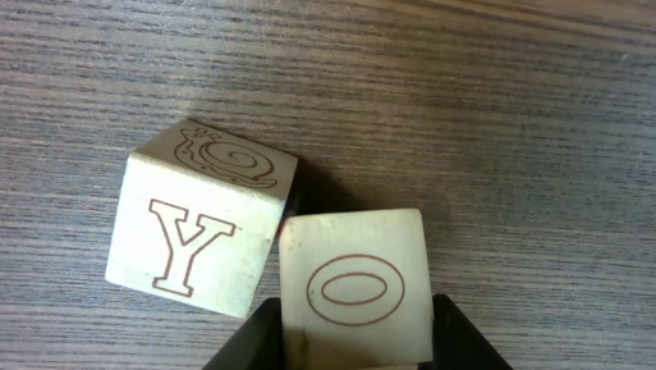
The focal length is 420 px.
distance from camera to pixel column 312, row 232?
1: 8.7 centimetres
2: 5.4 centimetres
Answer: 1
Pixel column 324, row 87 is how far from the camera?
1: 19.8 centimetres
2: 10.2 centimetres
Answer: 2
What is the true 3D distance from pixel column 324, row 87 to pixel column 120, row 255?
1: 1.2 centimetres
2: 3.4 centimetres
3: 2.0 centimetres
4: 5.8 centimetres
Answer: 4
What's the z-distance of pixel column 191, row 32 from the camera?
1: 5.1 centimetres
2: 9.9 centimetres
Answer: 2
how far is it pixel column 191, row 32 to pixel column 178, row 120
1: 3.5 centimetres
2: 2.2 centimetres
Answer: 2
